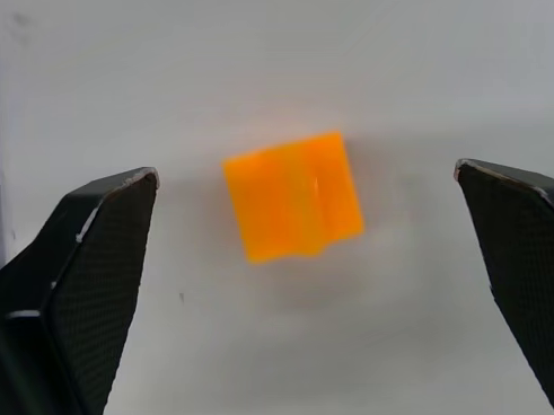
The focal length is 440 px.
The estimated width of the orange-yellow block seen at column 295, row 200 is 3 cm.
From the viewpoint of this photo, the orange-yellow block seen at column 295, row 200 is 11 cm away.
